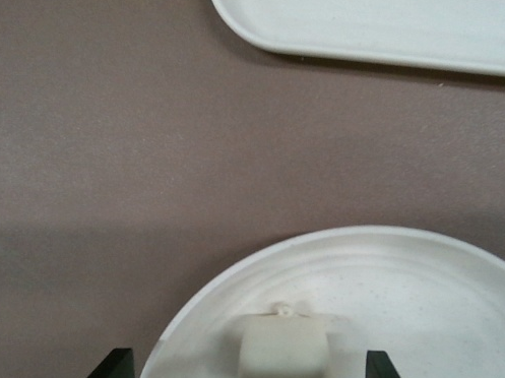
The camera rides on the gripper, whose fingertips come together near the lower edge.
vertical aim offset for the plate at pixel 476,337, gripper frame = up by 0.012 m
axial distance tip to the plate at pixel 476,337 = 0.008 m
end effector lateral offset to the plate at pixel 476,337 = right by 0.098 m
